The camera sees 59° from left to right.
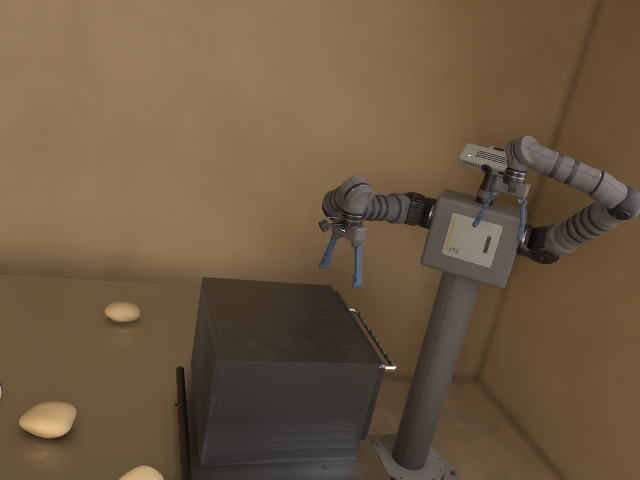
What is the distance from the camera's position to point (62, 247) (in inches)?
99.39

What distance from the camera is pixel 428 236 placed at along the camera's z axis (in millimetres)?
2066

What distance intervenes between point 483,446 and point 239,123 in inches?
78.16

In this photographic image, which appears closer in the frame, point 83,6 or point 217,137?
point 83,6

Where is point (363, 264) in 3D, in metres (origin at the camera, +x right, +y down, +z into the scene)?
(0.228, 0.128, 2.958)

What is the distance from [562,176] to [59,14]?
193.5cm

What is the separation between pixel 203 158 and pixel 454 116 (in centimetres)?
123.7

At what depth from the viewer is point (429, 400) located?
88.79 inches

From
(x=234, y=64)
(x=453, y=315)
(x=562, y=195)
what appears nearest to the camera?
(x=453, y=315)

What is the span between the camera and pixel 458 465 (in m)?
2.67

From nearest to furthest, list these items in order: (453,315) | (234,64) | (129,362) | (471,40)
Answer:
1. (129,362)
2. (453,315)
3. (234,64)
4. (471,40)

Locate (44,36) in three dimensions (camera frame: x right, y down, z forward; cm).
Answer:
(-107.9, -79.7, 221.0)

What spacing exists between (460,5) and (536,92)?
617 mm

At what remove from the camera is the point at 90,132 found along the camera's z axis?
7.810 feet

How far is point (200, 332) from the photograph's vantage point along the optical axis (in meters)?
1.50

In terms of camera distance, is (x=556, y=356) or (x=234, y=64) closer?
(x=234, y=64)

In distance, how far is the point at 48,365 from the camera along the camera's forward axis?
5.001ft

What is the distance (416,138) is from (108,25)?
1.46 meters

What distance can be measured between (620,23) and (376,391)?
2254 mm

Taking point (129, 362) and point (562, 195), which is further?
point (562, 195)

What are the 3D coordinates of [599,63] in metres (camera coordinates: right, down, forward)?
(1.349, -0.852, 2.724)

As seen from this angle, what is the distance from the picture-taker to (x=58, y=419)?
4.176 ft

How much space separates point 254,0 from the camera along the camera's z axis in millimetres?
2359
